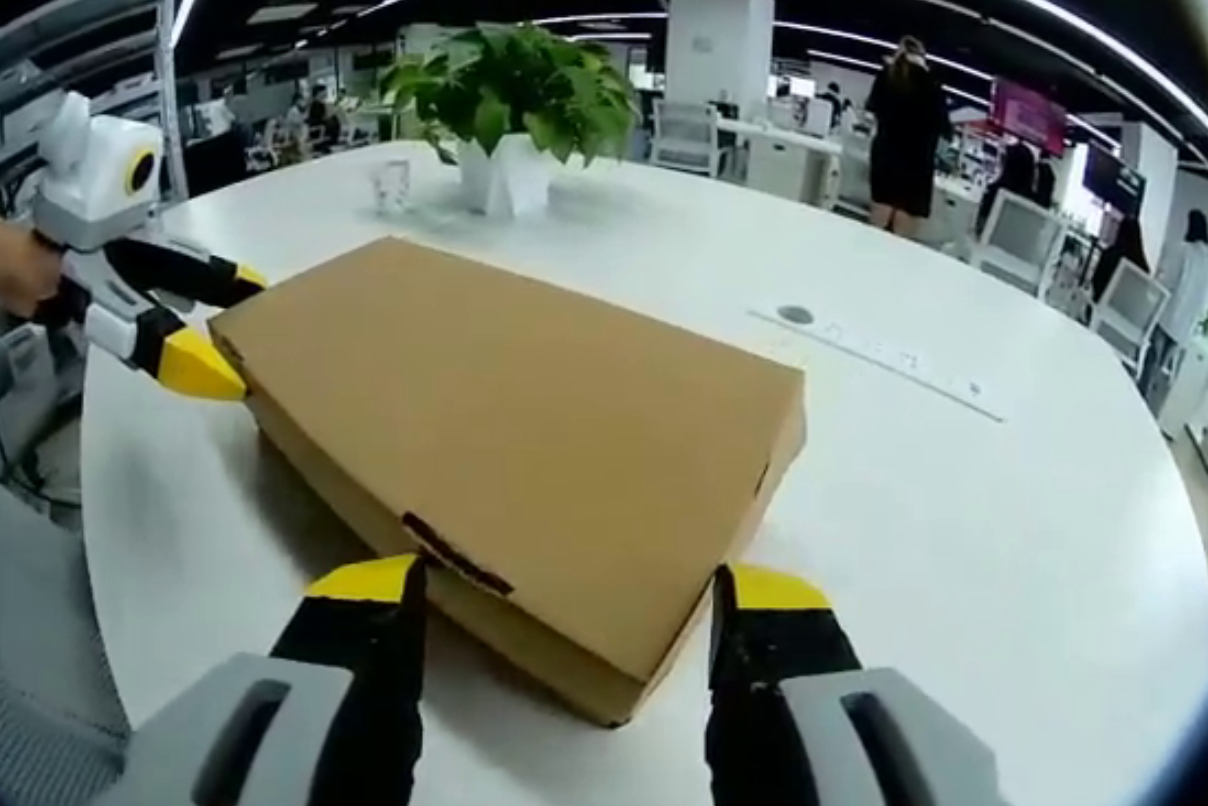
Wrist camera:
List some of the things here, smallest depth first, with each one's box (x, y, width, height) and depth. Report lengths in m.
1. green potted plant: [381, 24, 257, 192]; 0.528 m
2. clear glass cup: [372, 159, 37, 57]; 0.685 m
3. white desk: [717, 119, 264, 125]; 2.408 m
4. white desk: [717, 119, 126, 90]; 2.546 m
5. white office chair: [649, 99, 82, 79]; 2.894 m

